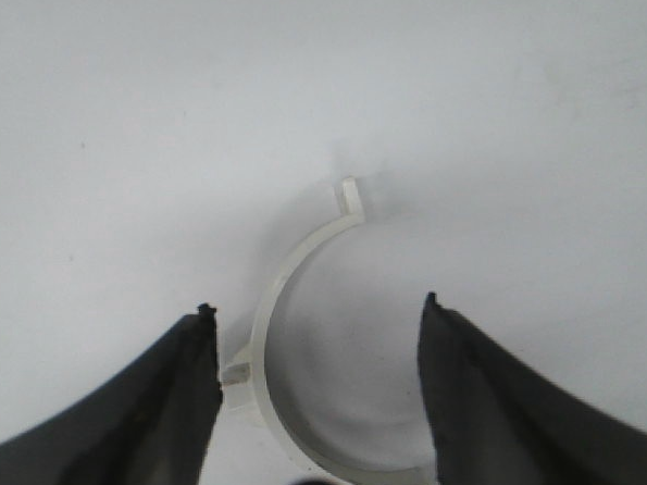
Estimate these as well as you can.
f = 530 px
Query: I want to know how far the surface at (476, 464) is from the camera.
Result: I'd estimate 92mm.
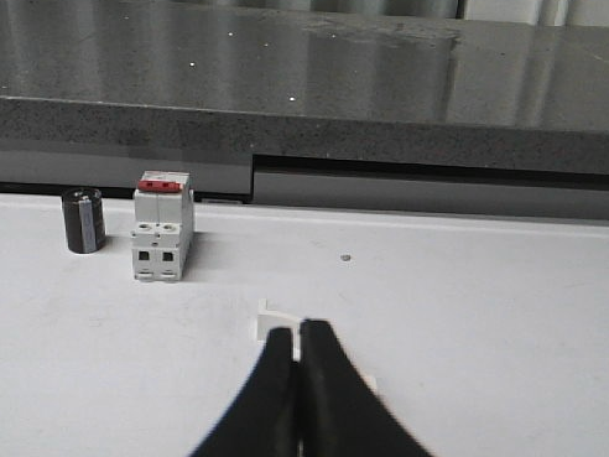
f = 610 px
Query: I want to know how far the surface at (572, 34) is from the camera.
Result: I'd estimate 1107mm.
